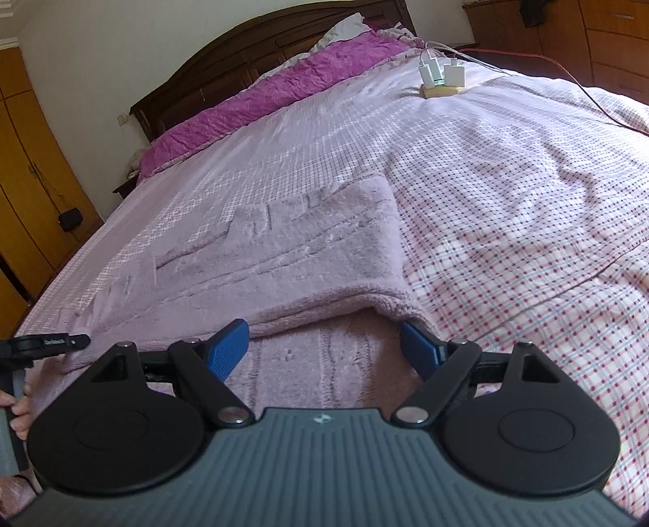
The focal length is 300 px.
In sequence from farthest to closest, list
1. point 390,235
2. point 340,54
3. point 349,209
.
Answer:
point 340,54, point 349,209, point 390,235

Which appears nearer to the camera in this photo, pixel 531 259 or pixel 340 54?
pixel 531 259

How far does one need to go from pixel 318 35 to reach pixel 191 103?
38.94 inches

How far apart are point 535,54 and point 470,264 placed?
1881mm

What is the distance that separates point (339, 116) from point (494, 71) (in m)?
0.47

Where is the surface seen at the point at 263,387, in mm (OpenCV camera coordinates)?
(-37, 80, 167)

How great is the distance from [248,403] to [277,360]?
0.03 meters

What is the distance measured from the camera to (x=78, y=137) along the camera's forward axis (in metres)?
1.82

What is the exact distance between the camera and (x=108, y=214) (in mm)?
2270

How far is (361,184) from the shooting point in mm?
291

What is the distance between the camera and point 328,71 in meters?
1.36

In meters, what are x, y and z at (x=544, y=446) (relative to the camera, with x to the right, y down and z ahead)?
(0.042, 0.037, 0.037)

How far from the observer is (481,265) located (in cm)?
17.4

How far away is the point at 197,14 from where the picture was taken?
148.1cm

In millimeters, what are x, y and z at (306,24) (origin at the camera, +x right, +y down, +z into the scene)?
(-123, -1534, 1591)

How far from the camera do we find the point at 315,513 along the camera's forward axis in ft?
0.11

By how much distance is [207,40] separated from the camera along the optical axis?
1.61m

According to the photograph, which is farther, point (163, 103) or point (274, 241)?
point (163, 103)

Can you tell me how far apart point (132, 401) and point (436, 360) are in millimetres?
93

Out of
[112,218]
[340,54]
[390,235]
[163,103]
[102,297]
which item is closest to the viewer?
[390,235]

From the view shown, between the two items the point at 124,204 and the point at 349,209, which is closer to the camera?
the point at 349,209

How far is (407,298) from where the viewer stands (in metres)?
0.17

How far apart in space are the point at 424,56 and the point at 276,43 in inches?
40.39
